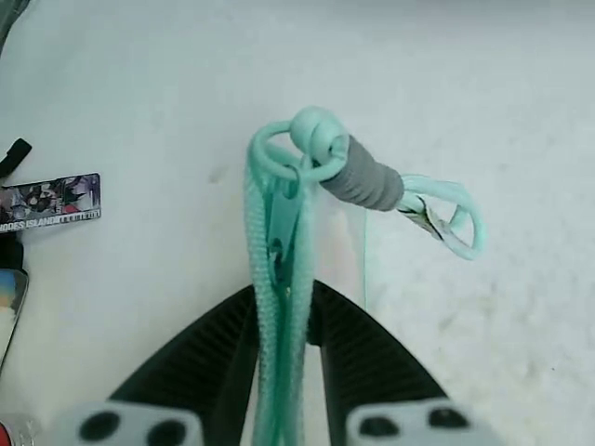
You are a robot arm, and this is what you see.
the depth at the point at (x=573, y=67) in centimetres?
30.9 centimeters
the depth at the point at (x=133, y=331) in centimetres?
36.9 centimeters
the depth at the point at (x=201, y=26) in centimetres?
42.6 centimeters
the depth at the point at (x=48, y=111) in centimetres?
47.0 centimeters
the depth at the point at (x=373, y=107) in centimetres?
35.0 centimeters
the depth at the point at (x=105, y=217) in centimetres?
40.9 centimeters
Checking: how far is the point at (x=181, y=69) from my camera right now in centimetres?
42.3 centimeters
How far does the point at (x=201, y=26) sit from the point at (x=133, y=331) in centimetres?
30.3 centimeters
